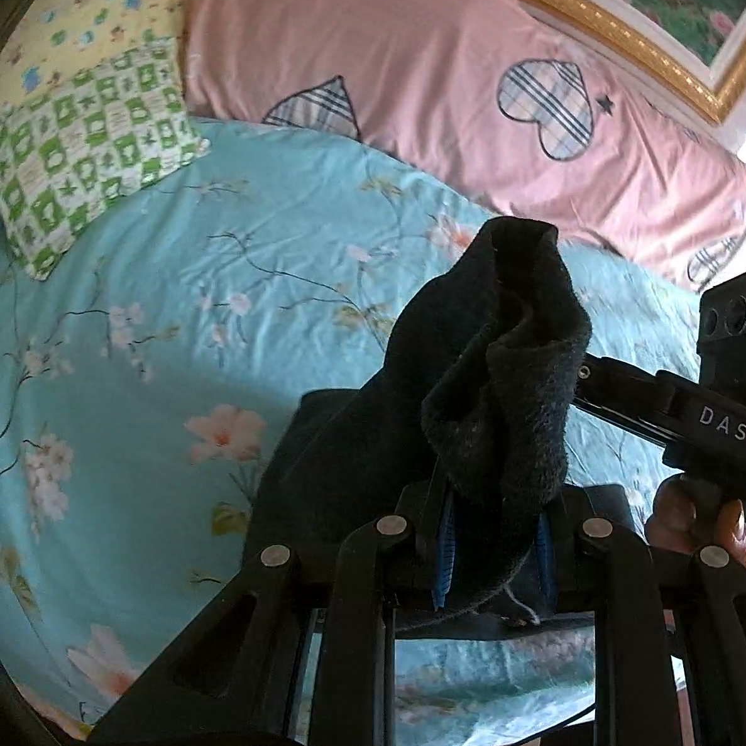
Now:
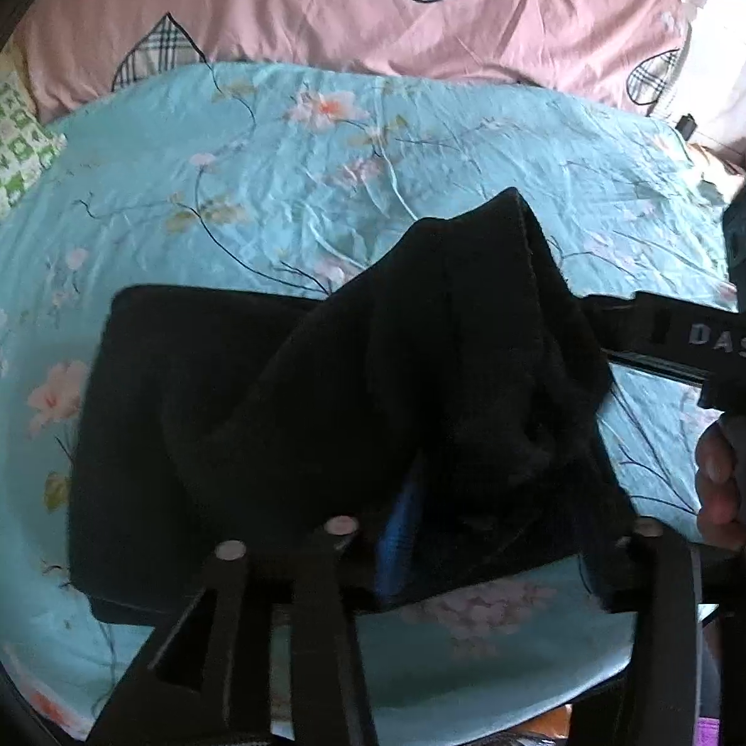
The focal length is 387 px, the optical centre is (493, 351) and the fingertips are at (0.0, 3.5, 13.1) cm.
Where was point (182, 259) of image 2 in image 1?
[356, 358]
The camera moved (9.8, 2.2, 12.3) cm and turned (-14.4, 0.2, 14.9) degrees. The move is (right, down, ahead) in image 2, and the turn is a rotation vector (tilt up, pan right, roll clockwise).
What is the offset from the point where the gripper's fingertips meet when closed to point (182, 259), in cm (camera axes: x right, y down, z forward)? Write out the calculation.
Same point in image 1: (356, 358)
Lens distortion: too large to triangulate
Estimated depth ≈ 21.3 cm
Right of the camera ≈ -23.2 cm
Down from the camera ≈ -6.9 cm
From the fingertips = (right, down, depth) - fingertips = (-23.2, -6.9, 21.3) - (0.0, 3.5, 13.1) = (-23.2, -10.4, 8.2) cm
If I closed now, would that point be between the fingertips? no
